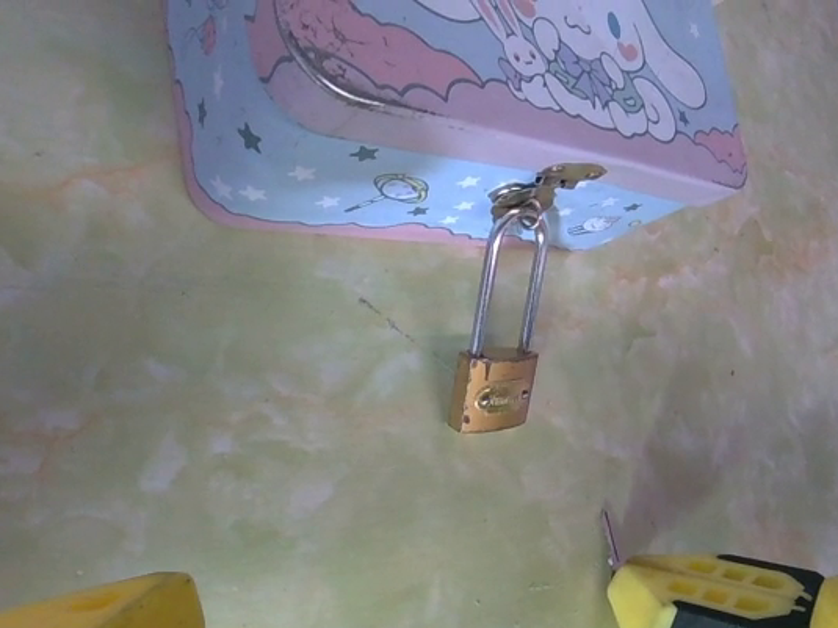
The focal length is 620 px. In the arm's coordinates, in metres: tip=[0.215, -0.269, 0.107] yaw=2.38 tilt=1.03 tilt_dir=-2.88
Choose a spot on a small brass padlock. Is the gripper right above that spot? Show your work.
Small brass padlock: pixel (492, 387)
Where the gripper would land: (274, 564)
Gap right in the picture ≈ 0.056 m
Gap up in the picture ≈ 0.056 m
Picture right, in the arm's axes = (cos(yaw), sin(yaw)) = (cos(2.38), sin(2.38)) = (-0.724, 0.690)
Picture up, in the arm's axes = (-sin(yaw), cos(yaw)) = (-0.690, -0.724)
Move = gap right · picture right + gap up · picture up = 0.056 · (-0.724, 0.690) + 0.056 · (-0.690, -0.724) = (-0.079, -0.002) m
Target = tip + move = (0.215, -0.269) + (-0.079, -0.002) = (0.136, -0.271) m
Length of the move = √((-0.079)² + (-0.002)²) = 0.079 m
Lined up (within 0.02 m)? 0.079 ≥ 0.02, so no
